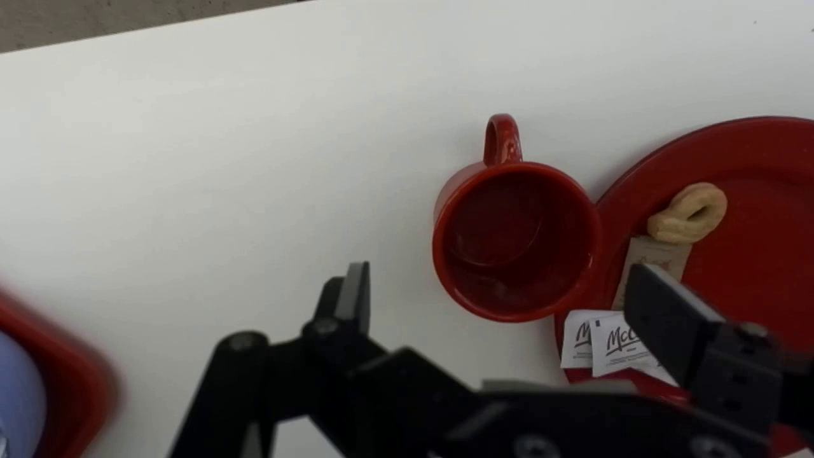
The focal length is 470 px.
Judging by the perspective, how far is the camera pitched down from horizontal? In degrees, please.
~77°
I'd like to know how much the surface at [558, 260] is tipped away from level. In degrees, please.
~87°
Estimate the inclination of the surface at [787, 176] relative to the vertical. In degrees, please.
~58°
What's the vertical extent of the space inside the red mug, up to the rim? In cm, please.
~8.1 cm
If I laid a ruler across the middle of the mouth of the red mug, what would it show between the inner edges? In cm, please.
~8.1 cm
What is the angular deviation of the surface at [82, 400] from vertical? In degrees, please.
~82°
